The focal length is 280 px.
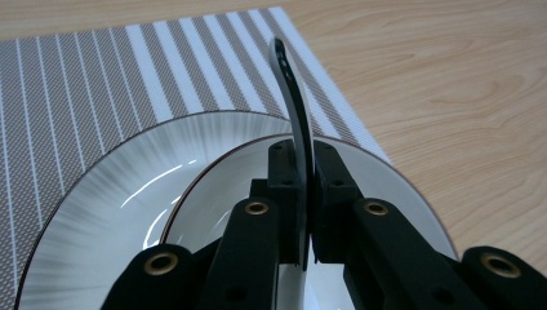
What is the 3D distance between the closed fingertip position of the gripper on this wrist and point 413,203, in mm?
54

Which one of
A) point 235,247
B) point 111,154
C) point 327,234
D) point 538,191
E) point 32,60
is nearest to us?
point 235,247

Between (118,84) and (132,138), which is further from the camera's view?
(118,84)

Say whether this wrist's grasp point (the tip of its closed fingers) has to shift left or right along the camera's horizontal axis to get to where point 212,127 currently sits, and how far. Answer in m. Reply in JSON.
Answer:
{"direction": "left", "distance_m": 0.047}

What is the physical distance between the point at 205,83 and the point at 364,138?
0.13 meters

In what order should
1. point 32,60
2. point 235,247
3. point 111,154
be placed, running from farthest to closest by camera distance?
point 32,60, point 111,154, point 235,247

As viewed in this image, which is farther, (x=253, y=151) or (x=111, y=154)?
(x=111, y=154)

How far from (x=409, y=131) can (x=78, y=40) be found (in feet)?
0.92

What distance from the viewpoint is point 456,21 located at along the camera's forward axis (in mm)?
340

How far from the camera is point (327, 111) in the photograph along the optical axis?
23.1 cm

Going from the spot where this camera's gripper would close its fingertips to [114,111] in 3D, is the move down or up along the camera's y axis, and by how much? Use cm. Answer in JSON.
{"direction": "up", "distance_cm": 3.8}

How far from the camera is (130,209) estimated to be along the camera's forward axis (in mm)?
155

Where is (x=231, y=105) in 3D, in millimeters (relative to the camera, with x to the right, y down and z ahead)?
(-32, -39, 216)

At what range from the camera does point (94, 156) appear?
178 millimetres

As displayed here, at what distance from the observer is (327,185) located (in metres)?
0.08

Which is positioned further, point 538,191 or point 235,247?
point 538,191

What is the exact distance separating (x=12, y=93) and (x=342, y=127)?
0.24 meters

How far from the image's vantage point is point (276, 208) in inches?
2.89

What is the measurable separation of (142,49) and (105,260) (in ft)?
0.54

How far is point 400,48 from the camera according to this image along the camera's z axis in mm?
293

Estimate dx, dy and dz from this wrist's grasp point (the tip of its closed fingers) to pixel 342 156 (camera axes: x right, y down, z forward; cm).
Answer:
(2.1, -0.7, 1.3)

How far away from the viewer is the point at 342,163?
0.09m

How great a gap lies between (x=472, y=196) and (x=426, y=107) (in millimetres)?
87

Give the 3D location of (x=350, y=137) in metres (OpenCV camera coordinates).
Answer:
(0.061, -0.014, 0.223)

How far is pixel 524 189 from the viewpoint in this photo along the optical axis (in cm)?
23.1

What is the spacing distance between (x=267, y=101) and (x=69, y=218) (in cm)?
15.0

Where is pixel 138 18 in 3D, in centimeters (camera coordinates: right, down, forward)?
(-11.9, -12.0, 24.5)
